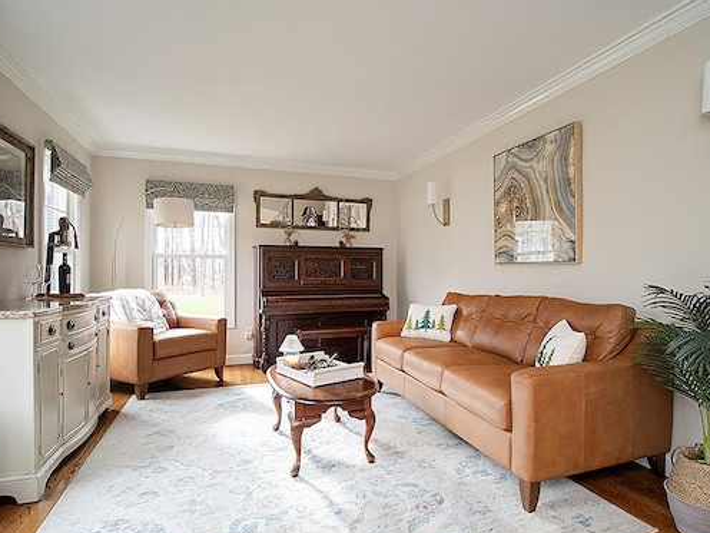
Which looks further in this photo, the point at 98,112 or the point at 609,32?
the point at 98,112

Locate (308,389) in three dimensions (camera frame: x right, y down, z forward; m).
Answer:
(-0.26, 0.70, 2.57)

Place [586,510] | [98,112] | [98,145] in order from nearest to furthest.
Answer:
[586,510]
[98,112]
[98,145]

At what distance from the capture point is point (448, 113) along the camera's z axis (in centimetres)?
376

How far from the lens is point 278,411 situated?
121 inches

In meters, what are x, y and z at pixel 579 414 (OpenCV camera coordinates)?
(1.07, 0.71, 2.03)

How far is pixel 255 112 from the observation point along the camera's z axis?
3819 mm

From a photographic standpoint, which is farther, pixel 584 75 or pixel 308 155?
pixel 308 155

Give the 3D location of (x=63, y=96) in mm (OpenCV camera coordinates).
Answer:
(-2225, -1305, 3605)

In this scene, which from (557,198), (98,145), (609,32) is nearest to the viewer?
(609,32)

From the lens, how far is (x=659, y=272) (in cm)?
235

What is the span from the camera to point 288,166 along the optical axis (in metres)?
5.45

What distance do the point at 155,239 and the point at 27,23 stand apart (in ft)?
9.11

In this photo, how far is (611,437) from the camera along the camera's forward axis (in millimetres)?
2105

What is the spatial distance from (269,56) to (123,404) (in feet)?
9.66

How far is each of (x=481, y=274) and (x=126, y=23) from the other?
10.4 feet

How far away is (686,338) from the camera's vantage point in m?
1.68

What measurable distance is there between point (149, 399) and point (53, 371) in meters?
1.52

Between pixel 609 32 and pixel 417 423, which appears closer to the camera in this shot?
pixel 609 32

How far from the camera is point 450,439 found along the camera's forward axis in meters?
2.89

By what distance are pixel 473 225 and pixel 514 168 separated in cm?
78

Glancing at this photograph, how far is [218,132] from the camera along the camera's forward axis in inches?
173

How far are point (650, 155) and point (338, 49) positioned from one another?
1.93 meters
